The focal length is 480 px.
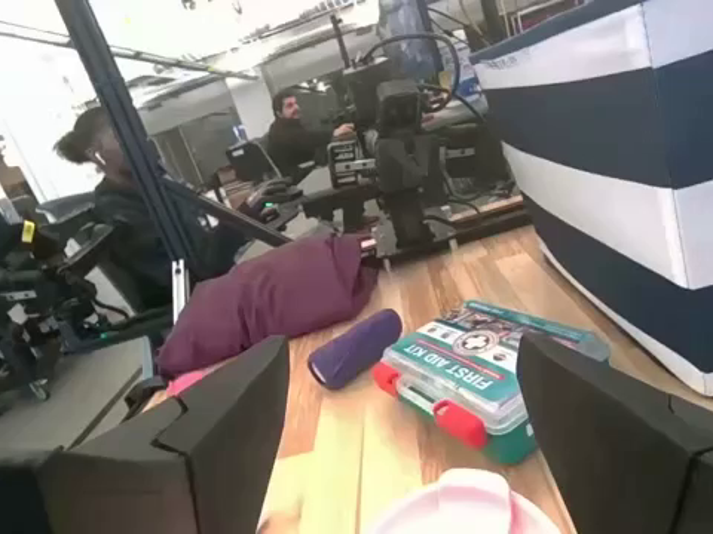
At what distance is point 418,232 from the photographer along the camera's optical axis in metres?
0.764

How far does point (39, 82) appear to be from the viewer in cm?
350.2

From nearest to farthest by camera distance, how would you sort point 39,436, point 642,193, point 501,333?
point 642,193 → point 501,333 → point 39,436

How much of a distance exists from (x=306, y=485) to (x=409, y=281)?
387 mm

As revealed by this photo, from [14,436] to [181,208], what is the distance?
2.676 meters

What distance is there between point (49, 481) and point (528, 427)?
0.316 m

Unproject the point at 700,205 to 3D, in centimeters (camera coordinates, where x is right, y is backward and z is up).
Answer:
(18.6, -25.7, 3.3)

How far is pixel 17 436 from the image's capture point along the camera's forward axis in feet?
8.640

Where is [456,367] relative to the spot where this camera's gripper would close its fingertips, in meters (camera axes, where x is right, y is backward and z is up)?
(0.063, -0.247, -0.055)

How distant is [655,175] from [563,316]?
235mm

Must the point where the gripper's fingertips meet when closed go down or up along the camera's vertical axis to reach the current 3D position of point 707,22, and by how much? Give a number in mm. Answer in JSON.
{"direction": "up", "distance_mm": 131}

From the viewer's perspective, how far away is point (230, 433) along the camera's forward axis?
7.0 centimetres

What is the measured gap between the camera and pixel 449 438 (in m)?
0.352

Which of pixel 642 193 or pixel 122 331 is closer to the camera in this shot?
pixel 642 193

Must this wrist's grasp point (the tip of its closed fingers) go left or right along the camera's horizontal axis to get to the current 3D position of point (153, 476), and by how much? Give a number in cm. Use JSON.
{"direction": "left", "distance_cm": 3.2}

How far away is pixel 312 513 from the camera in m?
0.320

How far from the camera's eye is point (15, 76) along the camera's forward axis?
345.2cm

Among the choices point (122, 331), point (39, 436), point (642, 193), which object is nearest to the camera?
point (642, 193)

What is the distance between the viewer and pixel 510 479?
0.973ft

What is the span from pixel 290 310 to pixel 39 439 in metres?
2.617

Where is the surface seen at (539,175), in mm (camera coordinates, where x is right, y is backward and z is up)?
(171, -448, 85)

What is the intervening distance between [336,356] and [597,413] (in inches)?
15.98

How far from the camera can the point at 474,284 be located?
0.617 m

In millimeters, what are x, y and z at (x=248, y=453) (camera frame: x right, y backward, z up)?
(-18, -78, -30)

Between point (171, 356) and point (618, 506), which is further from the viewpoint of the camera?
point (171, 356)

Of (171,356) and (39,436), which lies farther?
(39,436)

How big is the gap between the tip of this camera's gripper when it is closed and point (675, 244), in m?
0.236
